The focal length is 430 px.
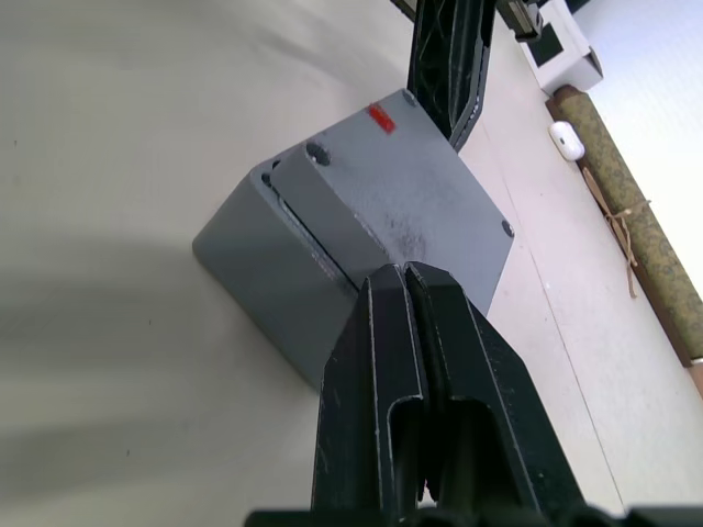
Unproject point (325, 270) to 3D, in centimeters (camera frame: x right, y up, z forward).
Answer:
(-0.7, -0.2, 10.6)

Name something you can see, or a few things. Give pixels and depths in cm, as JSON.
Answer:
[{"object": "box", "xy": [258, 248], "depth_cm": 11.0}]

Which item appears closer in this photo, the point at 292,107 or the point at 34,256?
the point at 34,256

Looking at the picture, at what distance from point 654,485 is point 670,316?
29.4cm

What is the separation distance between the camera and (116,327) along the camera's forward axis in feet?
0.320

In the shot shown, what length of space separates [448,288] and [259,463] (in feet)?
0.212

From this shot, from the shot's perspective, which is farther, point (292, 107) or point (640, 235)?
point (640, 235)

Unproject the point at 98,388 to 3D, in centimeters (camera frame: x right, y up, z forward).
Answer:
(-5.4, -2.6, 9.0)

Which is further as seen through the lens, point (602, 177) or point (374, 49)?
point (602, 177)

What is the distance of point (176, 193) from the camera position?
4.87 inches

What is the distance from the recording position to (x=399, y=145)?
131mm

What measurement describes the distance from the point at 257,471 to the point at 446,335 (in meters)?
0.066

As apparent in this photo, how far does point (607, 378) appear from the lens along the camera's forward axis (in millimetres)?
298

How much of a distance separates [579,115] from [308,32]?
1.604 ft

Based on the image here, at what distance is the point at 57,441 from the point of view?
82mm

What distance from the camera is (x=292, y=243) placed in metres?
0.105

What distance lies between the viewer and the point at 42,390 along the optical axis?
0.083 meters

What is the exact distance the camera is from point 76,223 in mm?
101
